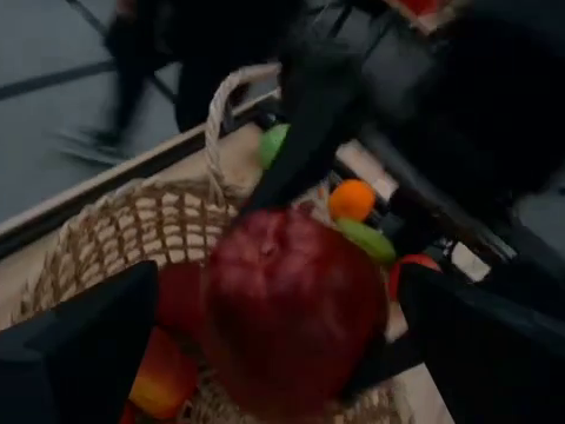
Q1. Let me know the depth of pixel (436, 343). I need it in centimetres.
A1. 9.3

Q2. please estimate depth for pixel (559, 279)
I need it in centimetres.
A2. 13.4

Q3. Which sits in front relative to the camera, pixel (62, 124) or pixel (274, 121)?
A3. pixel (274, 121)

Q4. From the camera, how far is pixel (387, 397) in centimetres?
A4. 26.2

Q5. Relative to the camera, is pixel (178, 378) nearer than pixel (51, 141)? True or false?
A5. True

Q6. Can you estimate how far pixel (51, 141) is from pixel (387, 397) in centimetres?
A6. 161.7

